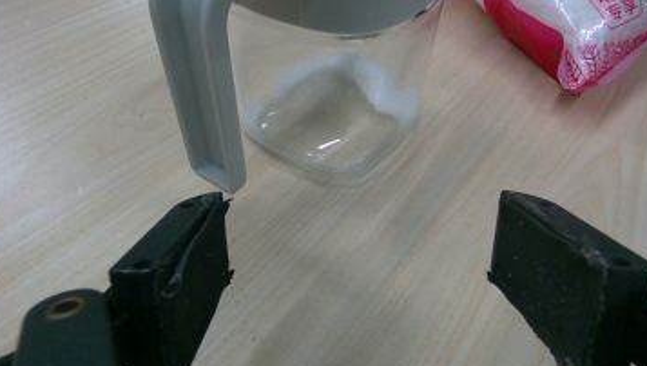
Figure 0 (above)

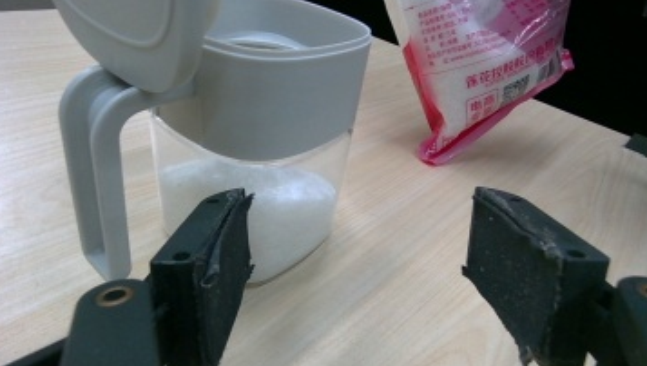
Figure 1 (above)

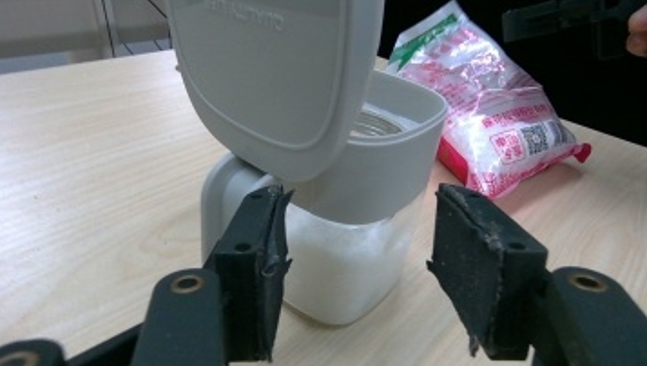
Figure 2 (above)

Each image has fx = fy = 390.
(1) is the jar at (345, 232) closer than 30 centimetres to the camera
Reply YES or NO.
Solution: YES
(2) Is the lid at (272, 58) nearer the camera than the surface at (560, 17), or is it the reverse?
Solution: lid at (272, 58)
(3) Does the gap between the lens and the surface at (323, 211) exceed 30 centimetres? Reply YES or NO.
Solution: NO
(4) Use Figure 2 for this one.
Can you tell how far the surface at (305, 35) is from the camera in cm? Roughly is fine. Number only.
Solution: 10
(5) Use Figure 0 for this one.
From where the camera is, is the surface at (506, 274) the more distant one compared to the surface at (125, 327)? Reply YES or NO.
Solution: YES
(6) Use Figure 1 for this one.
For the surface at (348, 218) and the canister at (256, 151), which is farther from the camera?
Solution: surface at (348, 218)
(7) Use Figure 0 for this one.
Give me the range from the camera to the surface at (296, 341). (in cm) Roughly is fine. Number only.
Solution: 12
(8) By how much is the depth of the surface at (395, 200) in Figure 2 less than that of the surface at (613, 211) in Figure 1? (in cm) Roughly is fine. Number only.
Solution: 12
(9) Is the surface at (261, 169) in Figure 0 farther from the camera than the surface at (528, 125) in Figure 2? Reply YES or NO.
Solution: NO
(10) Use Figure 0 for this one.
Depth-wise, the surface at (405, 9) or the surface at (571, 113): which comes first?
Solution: surface at (405, 9)
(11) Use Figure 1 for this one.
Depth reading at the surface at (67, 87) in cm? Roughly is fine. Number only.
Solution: 12
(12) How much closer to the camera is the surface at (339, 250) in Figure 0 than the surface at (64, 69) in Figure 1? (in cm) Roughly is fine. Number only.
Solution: 18
